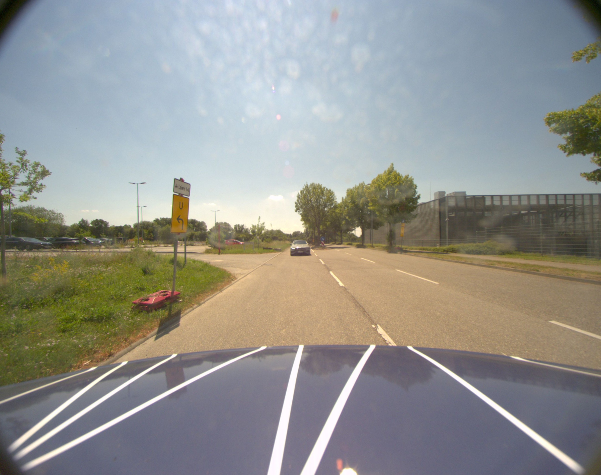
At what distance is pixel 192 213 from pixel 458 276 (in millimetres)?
9577

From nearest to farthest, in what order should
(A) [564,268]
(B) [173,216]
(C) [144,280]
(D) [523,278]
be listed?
1. (B) [173,216]
2. (C) [144,280]
3. (D) [523,278]
4. (A) [564,268]

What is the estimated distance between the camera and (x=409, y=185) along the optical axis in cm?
1949

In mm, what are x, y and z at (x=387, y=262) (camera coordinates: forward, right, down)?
(13008, 5270, 1406)

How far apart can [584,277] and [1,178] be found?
15.7 meters

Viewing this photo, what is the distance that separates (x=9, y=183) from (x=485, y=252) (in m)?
22.6

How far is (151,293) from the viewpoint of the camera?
19.8 feet

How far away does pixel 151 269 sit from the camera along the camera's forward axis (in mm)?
7532

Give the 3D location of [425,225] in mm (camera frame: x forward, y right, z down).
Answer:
(35295, 20702, -2390)

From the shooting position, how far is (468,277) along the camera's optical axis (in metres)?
7.82

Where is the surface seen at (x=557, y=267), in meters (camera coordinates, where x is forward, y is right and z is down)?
(9.40, 11.41, 1.22)

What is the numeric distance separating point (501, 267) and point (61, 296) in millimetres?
14426

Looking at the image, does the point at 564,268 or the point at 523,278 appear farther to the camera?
the point at 564,268

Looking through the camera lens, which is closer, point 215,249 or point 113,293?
point 113,293

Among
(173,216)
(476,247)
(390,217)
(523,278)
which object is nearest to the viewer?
(173,216)

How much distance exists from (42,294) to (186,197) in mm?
3589

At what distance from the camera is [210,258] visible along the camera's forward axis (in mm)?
16481

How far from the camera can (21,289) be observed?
4.60 m

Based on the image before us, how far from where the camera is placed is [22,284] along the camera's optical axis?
4.74 meters

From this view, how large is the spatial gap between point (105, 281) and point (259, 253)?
16387 mm

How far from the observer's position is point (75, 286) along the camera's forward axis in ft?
16.8

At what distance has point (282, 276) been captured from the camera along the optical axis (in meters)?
9.35

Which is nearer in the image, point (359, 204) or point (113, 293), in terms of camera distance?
point (113, 293)
